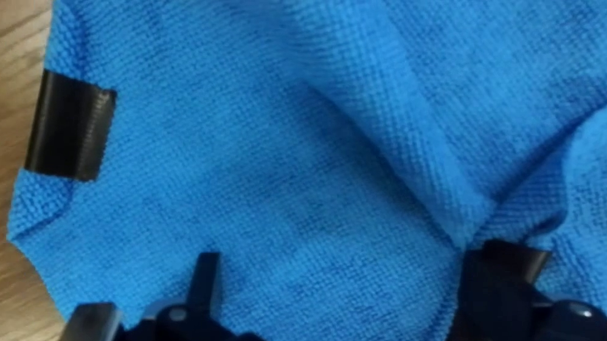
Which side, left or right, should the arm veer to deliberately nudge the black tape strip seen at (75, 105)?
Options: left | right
left
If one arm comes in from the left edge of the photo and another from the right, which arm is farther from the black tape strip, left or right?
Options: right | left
right
